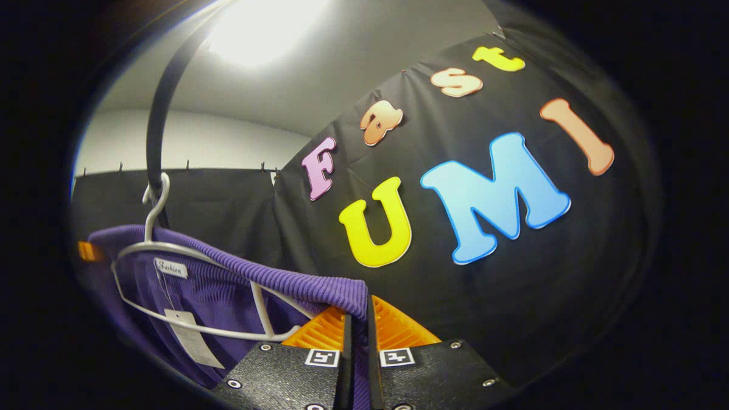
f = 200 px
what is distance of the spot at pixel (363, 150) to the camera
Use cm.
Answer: Somewhere near 81.1 centimetres.
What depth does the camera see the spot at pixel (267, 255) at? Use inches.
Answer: I'd estimate 41.2 inches.
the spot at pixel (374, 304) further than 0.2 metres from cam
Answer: No
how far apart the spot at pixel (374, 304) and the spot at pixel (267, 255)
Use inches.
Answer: About 44.8 inches apart.
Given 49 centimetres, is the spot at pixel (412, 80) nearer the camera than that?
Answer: No
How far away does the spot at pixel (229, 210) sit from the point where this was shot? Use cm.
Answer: Its depth is about 100.4 centimetres.
